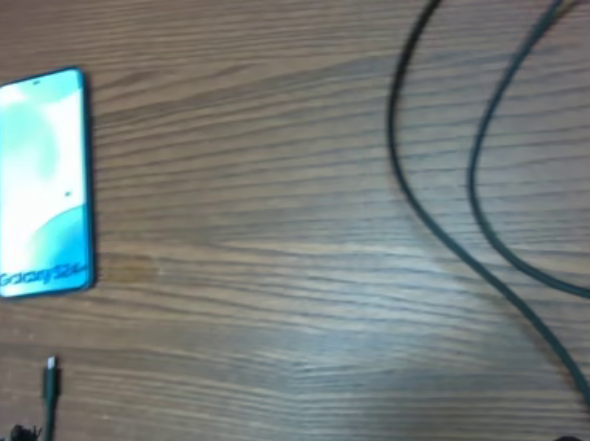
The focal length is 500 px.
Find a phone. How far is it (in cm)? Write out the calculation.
Location: (45, 242)
Opposite edges: (38, 76), (46, 292)
Span in the image = √((46 − 38)² + (292 − 76)²) = 216 px
Real span ≈ 15.6 cm
Distance from the camera = focal length × real span / span in the image = 500 × 15.6 / 216 = 36.1 cm
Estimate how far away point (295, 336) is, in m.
0.31
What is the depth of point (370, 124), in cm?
31.0
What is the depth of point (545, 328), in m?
0.27
